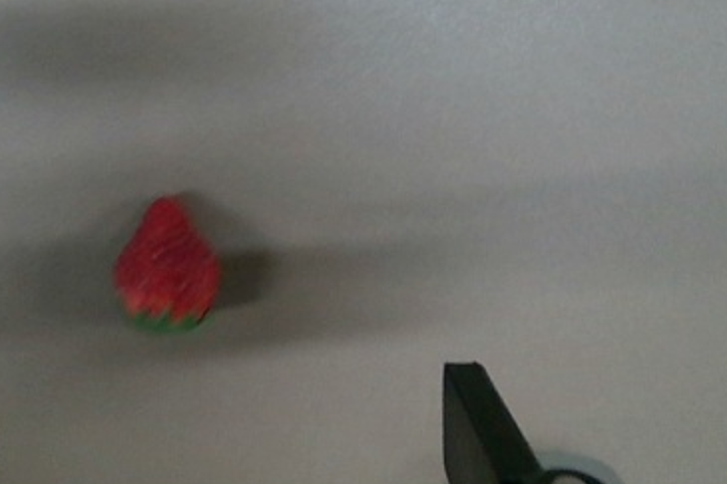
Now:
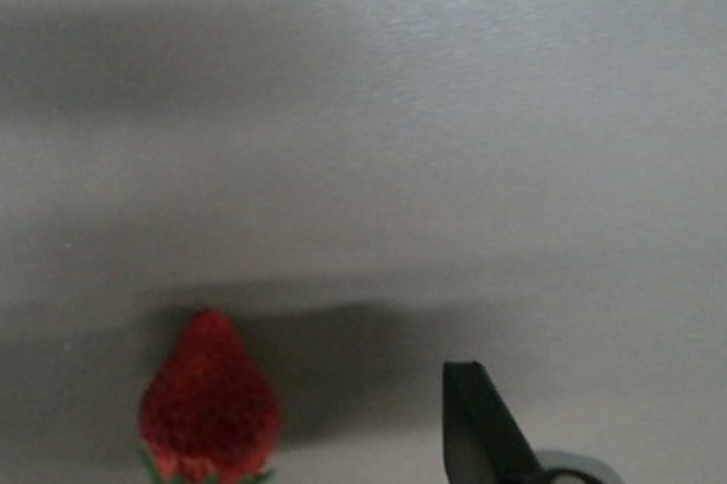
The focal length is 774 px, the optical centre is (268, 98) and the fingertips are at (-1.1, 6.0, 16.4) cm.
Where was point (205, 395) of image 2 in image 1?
[162, 254]
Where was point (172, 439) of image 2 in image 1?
[136, 286]
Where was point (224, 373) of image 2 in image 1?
[177, 239]
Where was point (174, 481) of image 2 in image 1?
[137, 314]
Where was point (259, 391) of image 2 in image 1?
[206, 250]
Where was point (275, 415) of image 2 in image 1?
[219, 267]
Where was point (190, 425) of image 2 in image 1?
[150, 275]
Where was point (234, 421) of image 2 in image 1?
[185, 271]
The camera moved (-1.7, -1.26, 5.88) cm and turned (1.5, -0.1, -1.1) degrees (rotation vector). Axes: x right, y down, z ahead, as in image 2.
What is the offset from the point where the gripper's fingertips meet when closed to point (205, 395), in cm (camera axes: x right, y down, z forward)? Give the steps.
Same point in image 1: (162, 254)
Lens distortion: small
With the camera's turn undone = (162, 254) rotated by (-1.5, 0.1, 1.1) degrees = (160, 273)
Disparity in y = 273 - 395 = -122 px
Pixels from centre = 273 - 98 = 175 px
Depth = (focal length × move down - pixels from centre × move ahead) / disparity = (774 × (-1.26) - 175 × 5.88) / (-122) = (-975.24 - 1029) / (-122) = -2004.24 / (-122) = 16.4 cm
Right of the camera = (x - centre x) × depth / focal length = (205 - 268) × 16.4 / 774 = -1.3 cm
Down from the camera = (y - centre y) × depth / focal length = (395 - 98) × 16.4 / 774 = 6.3 cm
Offset = (right, down, depth) - fingertips = (-1.3, 6.3, 16.4) - (-1.1, 6.0, 16.4) = (-0.2, 0.3, 0.0) cm
Between the fingers? yes
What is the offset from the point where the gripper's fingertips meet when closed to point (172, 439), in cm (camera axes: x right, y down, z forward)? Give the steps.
Same point in image 1: (136, 286)
Lens distortion: small
With the camera's turn undone = (136, 286) rotated by (-1.5, 0.1, 1.1) degrees = (133, 305)
Disparity in y = 305 - 439 = -134 px
Pixels from centre = 305 - 98 = 207 px
Depth = (focal length × move down - pixels from centre × move ahead) / disparity = (774 × (-1.26) - 207 × 5.88) / (-134) = (-975.24 - 1217.16) / (-134) = -2192.4 / (-134) = 16.4 cm
Right of the camera = (x - centre x) × depth / focal length = (172 - 268) × 16.4 / 774 = -2.0 cm
Down from the camera = (y - centre y) × depth / focal length = (439 - 98) × 16.4 / 774 = 7.2 cm
Offset = (right, down, depth) - fingertips = (-2.0, 7.2, 16.4) - (-1.1, 6.0, 16.4) = (-0.9, 1.2, 0.0) cm
Between the fingers? maybe
